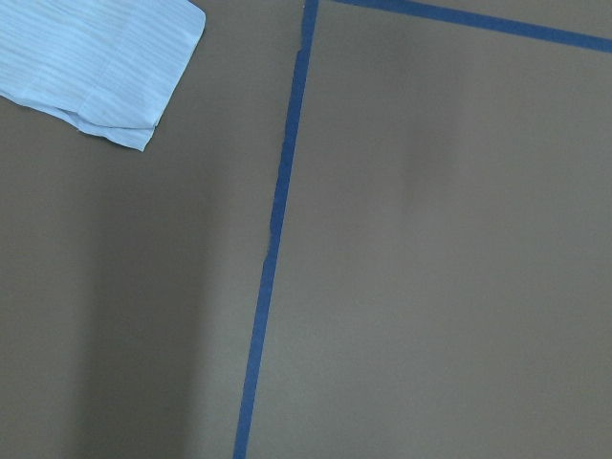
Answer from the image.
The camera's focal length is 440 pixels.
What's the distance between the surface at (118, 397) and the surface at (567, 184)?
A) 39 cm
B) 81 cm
A
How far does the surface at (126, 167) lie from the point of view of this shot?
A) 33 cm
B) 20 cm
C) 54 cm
A
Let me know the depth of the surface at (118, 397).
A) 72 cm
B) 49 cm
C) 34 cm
C
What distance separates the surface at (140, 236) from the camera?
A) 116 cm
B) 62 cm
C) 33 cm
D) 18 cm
C
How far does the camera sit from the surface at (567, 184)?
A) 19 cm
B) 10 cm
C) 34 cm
C
